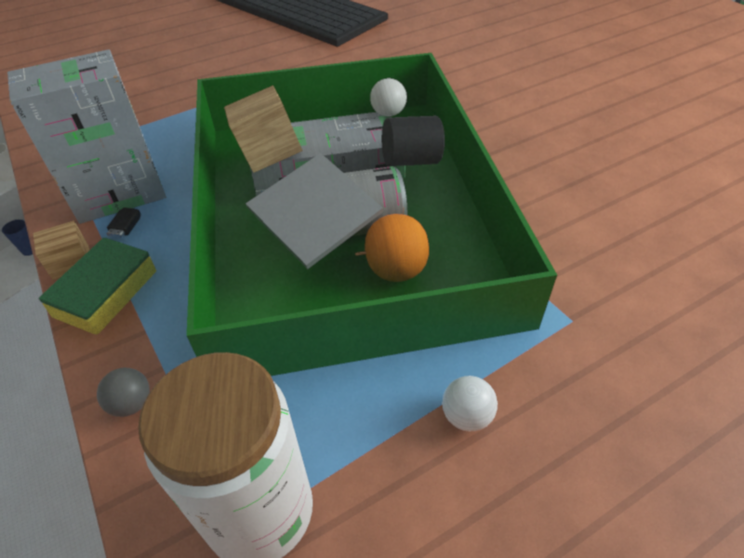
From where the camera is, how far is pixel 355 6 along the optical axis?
37.80 inches

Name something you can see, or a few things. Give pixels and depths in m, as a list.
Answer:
- box [86,134]: 0.558 m
- tile [314,209]: 0.523 m

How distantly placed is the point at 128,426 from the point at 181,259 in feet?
0.627

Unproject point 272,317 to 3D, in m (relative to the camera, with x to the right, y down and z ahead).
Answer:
(-0.077, 0.030, 0.430)

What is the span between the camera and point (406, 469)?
1.391 ft

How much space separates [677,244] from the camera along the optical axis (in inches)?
22.77

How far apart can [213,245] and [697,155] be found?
23.20 inches

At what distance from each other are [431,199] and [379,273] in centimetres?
15.2

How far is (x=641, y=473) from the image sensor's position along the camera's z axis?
1.369 ft

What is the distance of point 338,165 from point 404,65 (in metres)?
0.201

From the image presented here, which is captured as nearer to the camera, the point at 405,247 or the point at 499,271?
the point at 405,247

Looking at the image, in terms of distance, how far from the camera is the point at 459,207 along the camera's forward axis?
2.034ft

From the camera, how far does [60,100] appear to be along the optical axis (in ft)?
1.725

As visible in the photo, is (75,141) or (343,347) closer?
(343,347)

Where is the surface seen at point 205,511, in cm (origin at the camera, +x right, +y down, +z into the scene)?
(-8.9, 12.4, 29.4)

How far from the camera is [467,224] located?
0.601 m

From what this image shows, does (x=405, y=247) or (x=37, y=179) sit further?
(x=37, y=179)

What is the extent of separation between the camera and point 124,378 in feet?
1.443
